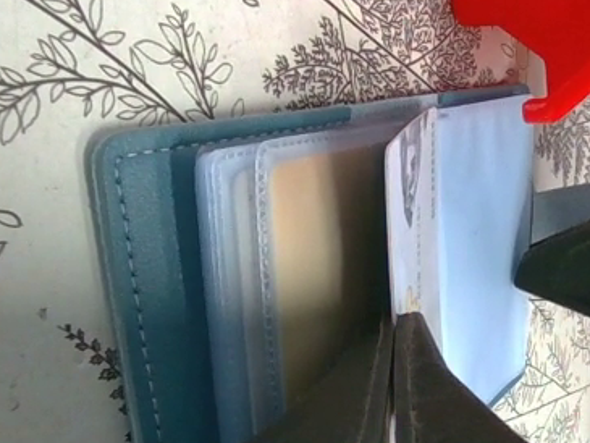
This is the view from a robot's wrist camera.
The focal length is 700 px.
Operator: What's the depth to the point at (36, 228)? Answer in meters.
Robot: 0.104
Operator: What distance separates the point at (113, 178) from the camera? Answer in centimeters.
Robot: 11.0
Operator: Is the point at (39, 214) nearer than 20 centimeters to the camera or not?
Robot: Yes.
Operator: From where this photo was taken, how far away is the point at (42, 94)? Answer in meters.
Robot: 0.103
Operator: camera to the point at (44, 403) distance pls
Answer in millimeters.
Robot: 107
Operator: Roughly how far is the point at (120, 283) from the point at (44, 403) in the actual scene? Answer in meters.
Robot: 0.020
